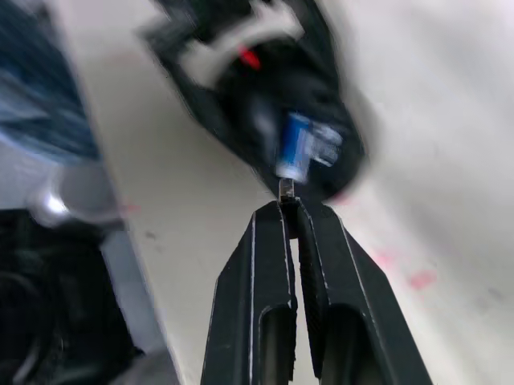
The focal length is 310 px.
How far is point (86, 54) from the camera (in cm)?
24.7
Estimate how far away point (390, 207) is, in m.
0.17
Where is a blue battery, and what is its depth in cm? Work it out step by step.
Pixel: (293, 162)
Edge pixels: (282, 145), (310, 149)
Size in pixels = sqrt((310 - 282)**2 + (149 - 145)**2) = 28 px
Physical size ~ 1.5 cm
Depth = focal length * physical size / size in pixels = 310 * 1.5 / 28 = 16.6 cm
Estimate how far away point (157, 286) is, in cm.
18.6
